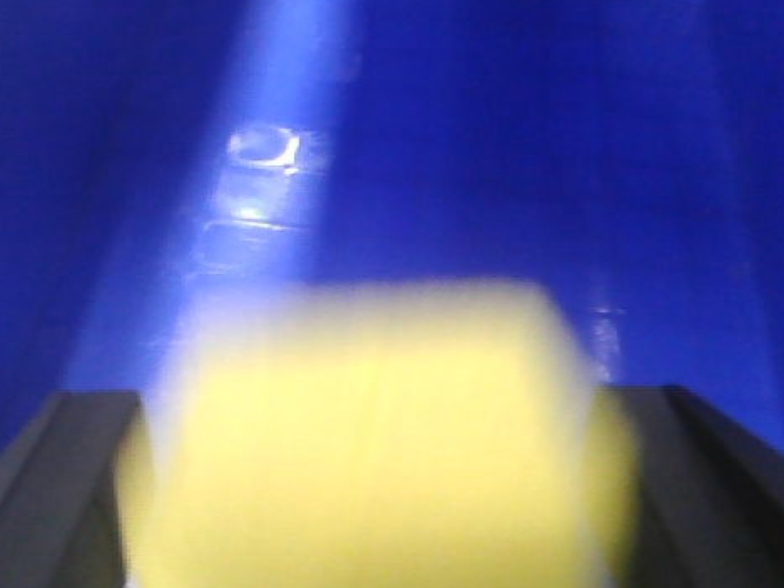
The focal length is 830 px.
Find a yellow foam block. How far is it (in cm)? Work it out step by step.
Location: (376, 483)
Edges: (121, 466), (629, 466)
Size in pixels = 629 - 121 = 508 px
True size ≈ 6.0 cm
Depth = focal length · true size / size in pixels = 830 · 6.0 / 508 = 9.8 cm
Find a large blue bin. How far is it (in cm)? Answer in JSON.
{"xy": [127, 81], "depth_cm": 42.5}
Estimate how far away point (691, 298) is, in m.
0.360
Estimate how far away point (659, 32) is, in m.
0.470
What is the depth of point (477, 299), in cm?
35.7
